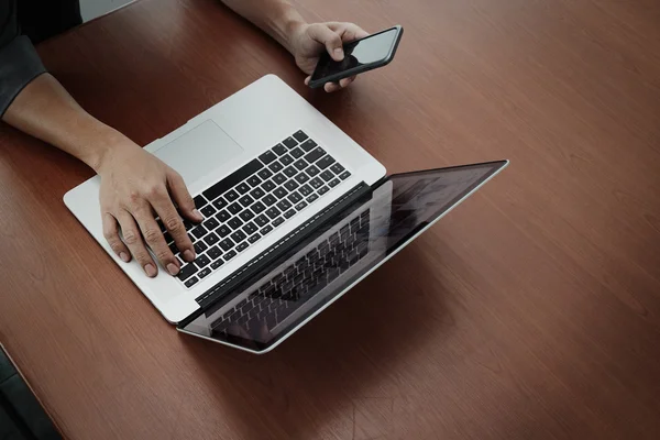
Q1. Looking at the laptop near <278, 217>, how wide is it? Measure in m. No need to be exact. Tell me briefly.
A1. Width-wise, the laptop near <278, 217> comes in at 0.3m.

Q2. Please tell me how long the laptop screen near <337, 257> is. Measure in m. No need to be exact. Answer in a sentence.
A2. The physical length of the laptop screen near <337, 257> comes to roughly 0.4m.

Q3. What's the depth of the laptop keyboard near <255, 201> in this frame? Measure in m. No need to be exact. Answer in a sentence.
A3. The distance from the camera to the laptop keyboard near <255, 201> comes out to 1.5m.

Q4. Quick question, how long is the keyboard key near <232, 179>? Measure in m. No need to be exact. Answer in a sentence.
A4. The object referred to as the keyboard key near <232, 179> is roughly 0.1m long.

